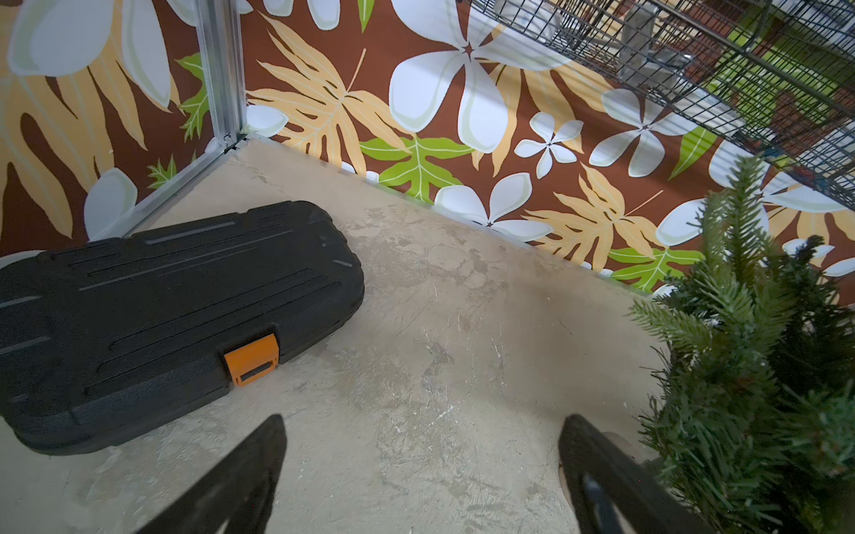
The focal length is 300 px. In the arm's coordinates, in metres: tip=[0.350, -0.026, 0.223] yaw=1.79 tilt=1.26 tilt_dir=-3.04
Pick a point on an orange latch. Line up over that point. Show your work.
Orange latch: pixel (250, 360)
Spot straight below the gripper: (333, 517)
Gap right in the picture ≈ -0.090 m
Gap up in the picture ≈ 0.086 m
Picture right, in the arm's axes = (cos(yaw), sin(yaw)) = (cos(1.79), sin(1.79)) = (-0.217, 0.976)
Picture up, in the arm's axes = (-sin(yaw), cos(yaw)) = (-0.976, -0.217)
Move = gap right × picture right + gap up × picture up = -0.090 × (-0.217, 0.976) + 0.086 × (-0.976, -0.217) = (-0.064, -0.107) m
Target = tip + move = (0.350, -0.026) + (-0.064, -0.107) = (0.286, -0.133) m
Length of the move = √((-0.064)² + (-0.107)²) = 0.125 m
Lined up before the move (within 0.02 m)? 0.125 ≥ 0.02, so no
